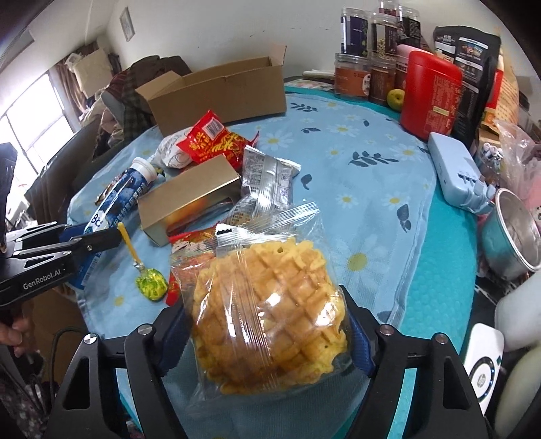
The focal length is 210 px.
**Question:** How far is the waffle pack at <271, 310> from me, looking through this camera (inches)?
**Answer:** 3.5 inches.

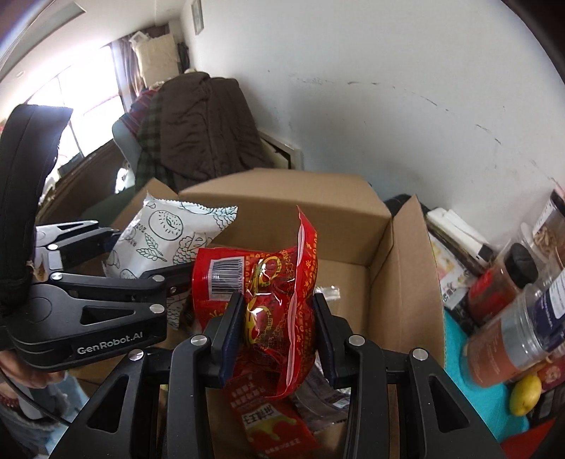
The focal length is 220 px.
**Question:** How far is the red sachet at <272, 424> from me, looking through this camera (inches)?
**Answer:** 4.5 inches.

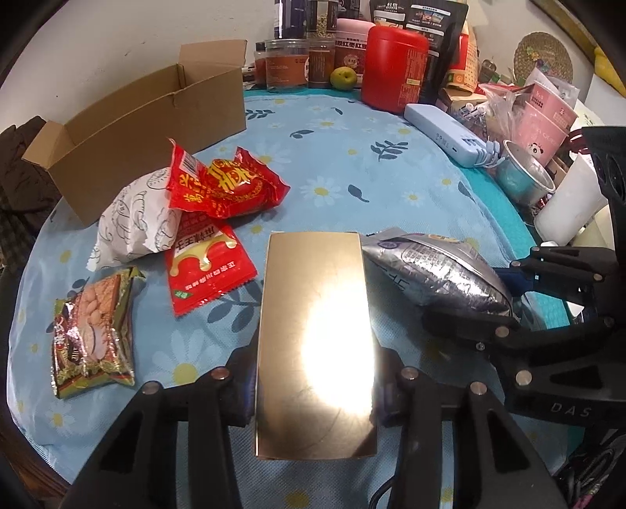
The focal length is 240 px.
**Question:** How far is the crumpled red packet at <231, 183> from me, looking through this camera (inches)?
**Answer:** 6.1 inches.

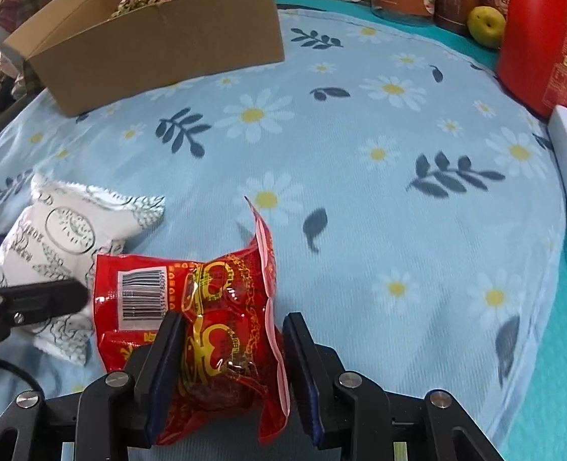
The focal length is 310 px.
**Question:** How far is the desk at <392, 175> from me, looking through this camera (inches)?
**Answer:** 6.4 inches.

